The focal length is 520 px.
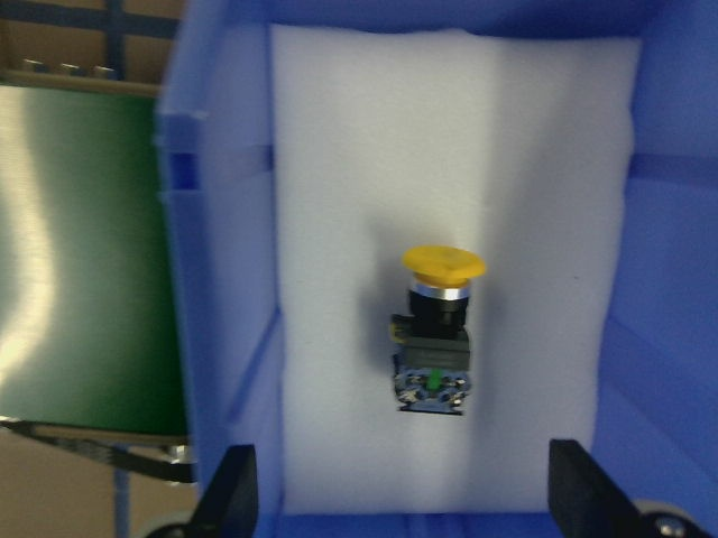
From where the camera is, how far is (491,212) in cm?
28.2

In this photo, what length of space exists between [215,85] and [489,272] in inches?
7.09

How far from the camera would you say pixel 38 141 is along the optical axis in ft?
0.735

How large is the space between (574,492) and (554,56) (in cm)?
21.5

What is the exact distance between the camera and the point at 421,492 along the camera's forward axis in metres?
0.326

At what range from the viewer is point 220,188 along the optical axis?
18.1 centimetres

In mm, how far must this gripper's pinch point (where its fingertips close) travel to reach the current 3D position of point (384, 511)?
195

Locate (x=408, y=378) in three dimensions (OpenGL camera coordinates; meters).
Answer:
(0.023, -0.061, -0.280)

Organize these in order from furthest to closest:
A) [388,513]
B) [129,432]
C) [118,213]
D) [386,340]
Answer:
1. [388,513]
2. [386,340]
3. [129,432]
4. [118,213]

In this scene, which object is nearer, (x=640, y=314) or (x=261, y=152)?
(x=261, y=152)

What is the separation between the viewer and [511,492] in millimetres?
326

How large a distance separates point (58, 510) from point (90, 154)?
247 mm

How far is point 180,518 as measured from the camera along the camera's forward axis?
335 mm

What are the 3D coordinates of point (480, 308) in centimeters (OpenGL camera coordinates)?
(6.6, -2.5, -29.6)

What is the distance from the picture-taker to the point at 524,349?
0.992 feet

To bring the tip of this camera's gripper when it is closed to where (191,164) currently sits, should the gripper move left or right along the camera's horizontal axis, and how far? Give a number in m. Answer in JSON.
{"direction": "left", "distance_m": 0.065}

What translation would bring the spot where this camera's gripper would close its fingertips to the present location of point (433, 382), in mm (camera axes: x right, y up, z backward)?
(26, -3, -121)

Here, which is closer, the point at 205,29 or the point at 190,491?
the point at 205,29

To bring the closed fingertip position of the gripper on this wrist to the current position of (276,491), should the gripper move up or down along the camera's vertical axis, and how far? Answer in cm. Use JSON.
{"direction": "down", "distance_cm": 7.1}

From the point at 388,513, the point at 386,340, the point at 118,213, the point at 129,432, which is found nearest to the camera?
the point at 118,213

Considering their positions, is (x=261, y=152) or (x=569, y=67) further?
(x=569, y=67)

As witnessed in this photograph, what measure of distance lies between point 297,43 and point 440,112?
80 mm

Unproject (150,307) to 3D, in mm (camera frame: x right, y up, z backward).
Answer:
(-102, -20, -246)

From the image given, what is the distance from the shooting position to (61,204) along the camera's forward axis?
23.2 centimetres

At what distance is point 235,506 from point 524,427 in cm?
23.5

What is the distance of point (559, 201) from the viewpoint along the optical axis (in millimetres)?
281
